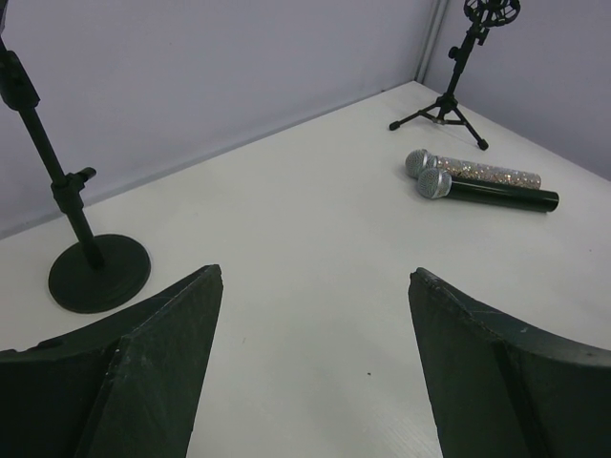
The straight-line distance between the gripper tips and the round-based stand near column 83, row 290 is 39.1 cm.
